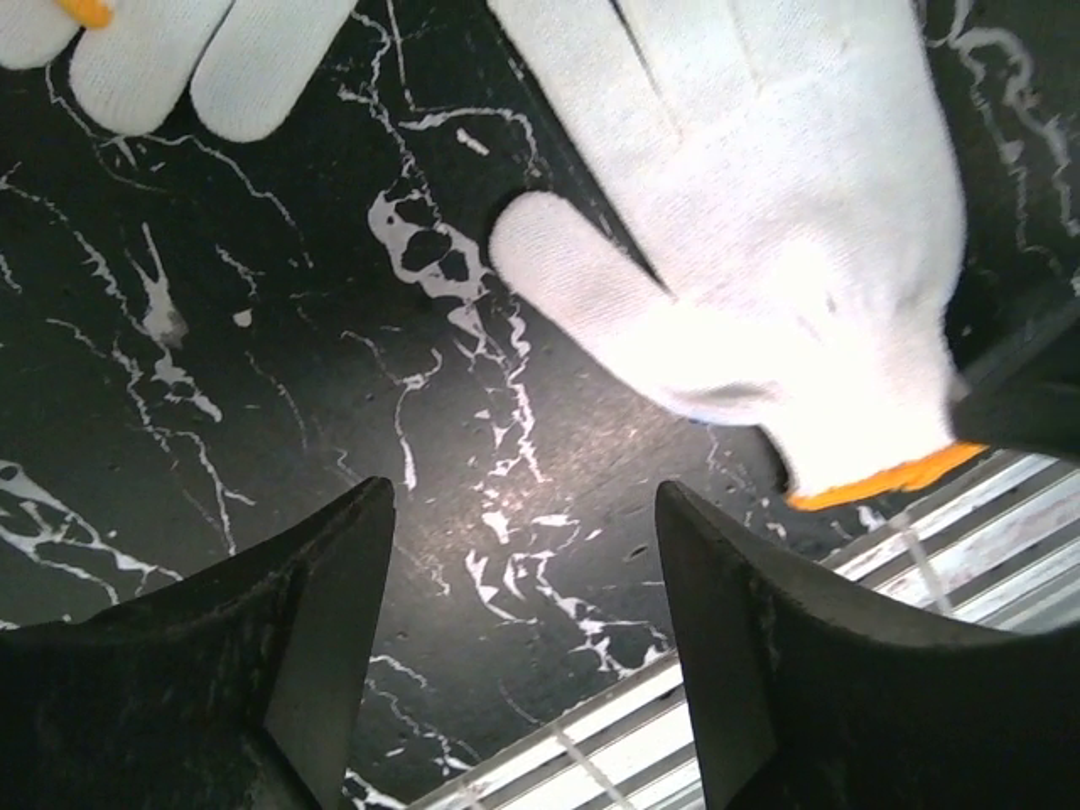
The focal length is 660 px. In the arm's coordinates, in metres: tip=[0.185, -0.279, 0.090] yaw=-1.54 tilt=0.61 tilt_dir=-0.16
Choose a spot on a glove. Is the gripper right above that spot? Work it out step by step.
Glove: pixel (766, 147)
Where the gripper would land: (496, 401)
Offset right in the picture ≈ 0.087 m
Offset up in the picture ≈ 0.081 m
Picture right, in the arm's axes = (cos(yaw), sin(yaw)) = (cos(-1.54), sin(-1.54)) = (0.031, -1.000)
Picture up, in the arm's axes = (-sin(yaw), cos(yaw)) = (1.000, 0.031)
Move = offset right × picture right + offset up × picture up = 0.087 × (0.031, -1.000) + 0.081 × (1.000, 0.031) = (0.084, -0.084) m
Goal = tip + move = (0.185, -0.279) + (0.084, -0.084) = (0.269, -0.363) m
Distance to move = √(0.084² + (-0.084)²) = 0.119 m
Lined up (within 0.02 m)? 0.119 ≥ 0.02, so no
